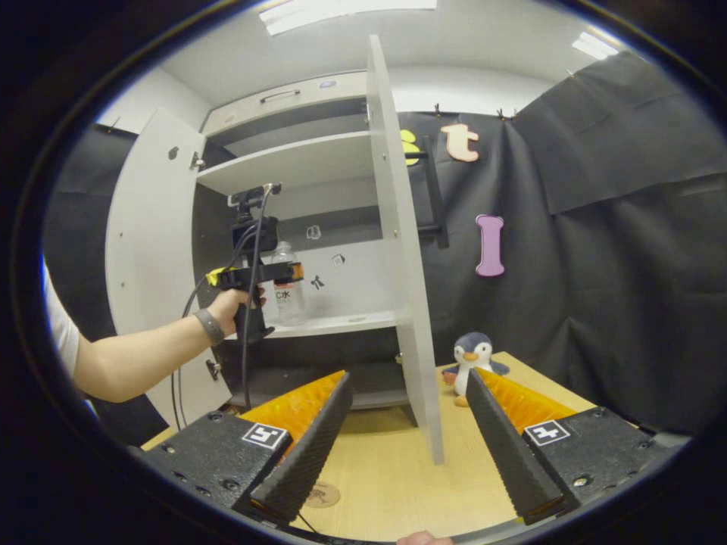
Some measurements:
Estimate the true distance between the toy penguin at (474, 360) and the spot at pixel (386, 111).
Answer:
609 mm
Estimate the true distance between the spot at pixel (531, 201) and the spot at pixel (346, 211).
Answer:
832 mm
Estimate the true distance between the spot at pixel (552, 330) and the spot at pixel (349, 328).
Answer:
1019 mm
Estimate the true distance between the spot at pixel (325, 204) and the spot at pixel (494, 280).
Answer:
759 mm
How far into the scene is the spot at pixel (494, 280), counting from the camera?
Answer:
923 mm
